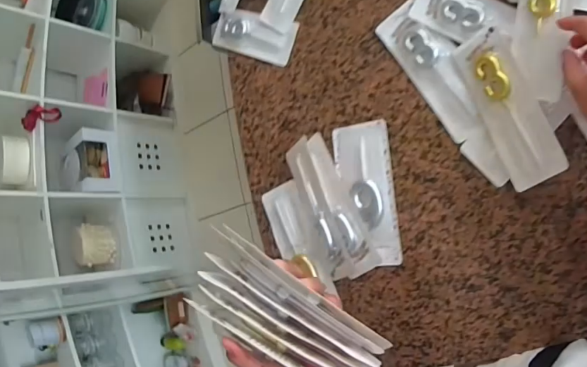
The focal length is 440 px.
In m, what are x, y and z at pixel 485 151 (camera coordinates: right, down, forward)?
(0.183, -0.029, 0.388)

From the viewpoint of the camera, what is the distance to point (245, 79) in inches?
23.22

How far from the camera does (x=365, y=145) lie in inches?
18.49

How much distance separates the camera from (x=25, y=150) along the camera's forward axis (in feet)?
5.008

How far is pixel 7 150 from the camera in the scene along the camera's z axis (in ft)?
5.146

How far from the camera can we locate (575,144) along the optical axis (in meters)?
0.339

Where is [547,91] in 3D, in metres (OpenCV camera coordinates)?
(0.227, -0.082, 0.337)

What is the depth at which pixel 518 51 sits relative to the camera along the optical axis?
35.3cm

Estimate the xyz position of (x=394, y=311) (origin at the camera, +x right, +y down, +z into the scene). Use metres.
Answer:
(0.106, 0.144, 0.459)

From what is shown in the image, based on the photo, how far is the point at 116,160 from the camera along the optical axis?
1740 millimetres

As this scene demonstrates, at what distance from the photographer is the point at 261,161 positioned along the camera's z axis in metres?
0.570

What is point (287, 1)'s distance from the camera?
0.546 meters
